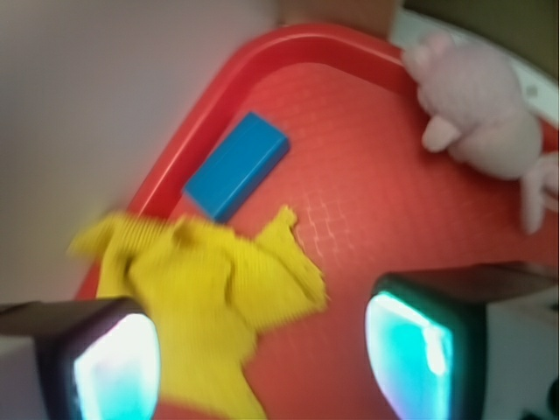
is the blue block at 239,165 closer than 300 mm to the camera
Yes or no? yes
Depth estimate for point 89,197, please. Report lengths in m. 0.155 m
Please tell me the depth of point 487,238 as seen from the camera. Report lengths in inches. 5.5 in
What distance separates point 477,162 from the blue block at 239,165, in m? 0.118 m
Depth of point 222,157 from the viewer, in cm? 16.9 cm
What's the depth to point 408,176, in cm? 15.3 cm
